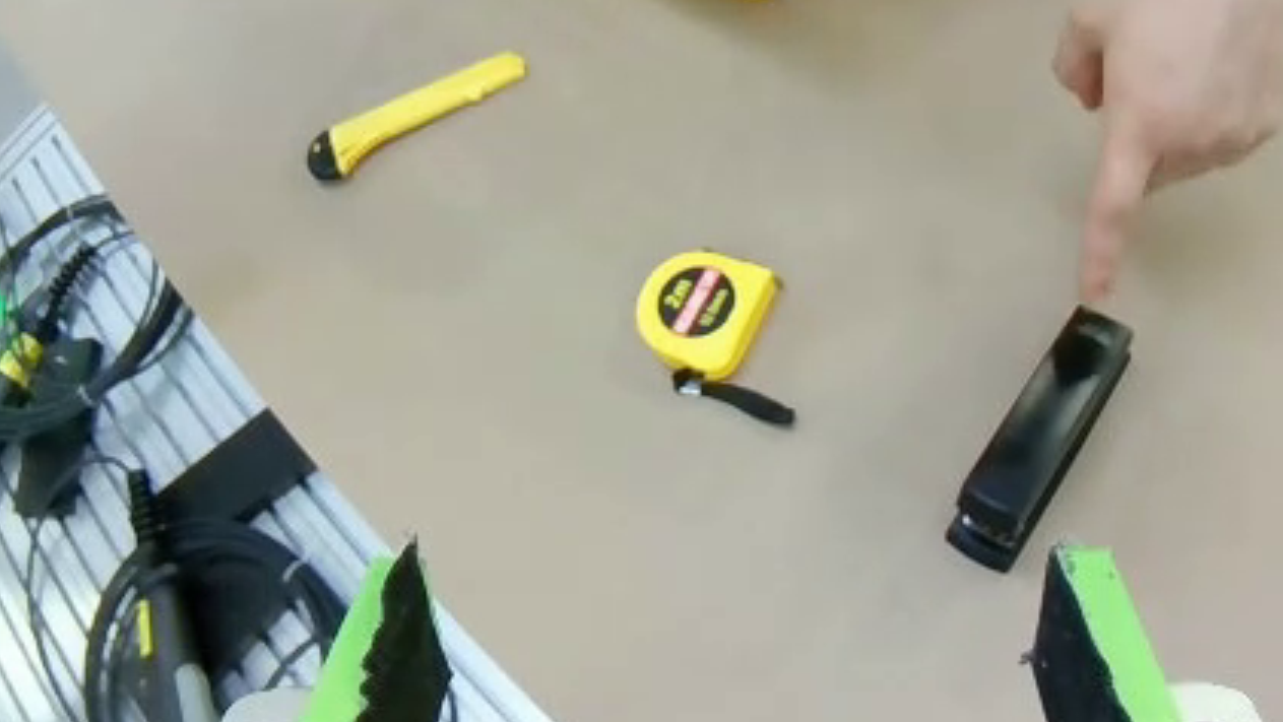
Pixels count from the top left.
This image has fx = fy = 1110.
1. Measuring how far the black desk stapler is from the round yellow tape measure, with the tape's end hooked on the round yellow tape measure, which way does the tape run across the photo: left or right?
Right.
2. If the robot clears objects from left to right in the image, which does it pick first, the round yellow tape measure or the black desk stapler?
The round yellow tape measure.
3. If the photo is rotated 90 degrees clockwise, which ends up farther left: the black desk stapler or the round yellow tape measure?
The black desk stapler.
